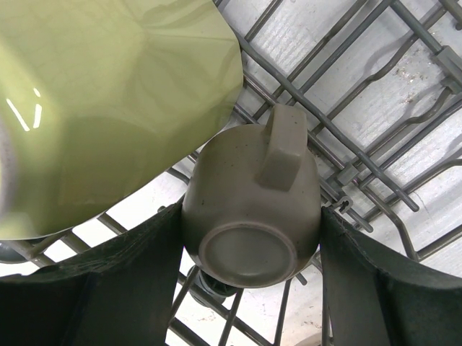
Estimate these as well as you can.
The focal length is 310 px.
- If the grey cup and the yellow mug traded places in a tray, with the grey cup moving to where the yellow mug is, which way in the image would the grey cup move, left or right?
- Left
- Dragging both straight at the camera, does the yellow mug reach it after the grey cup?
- No
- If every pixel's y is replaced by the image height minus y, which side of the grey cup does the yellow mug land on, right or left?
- Left
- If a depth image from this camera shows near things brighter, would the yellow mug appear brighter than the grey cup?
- Yes
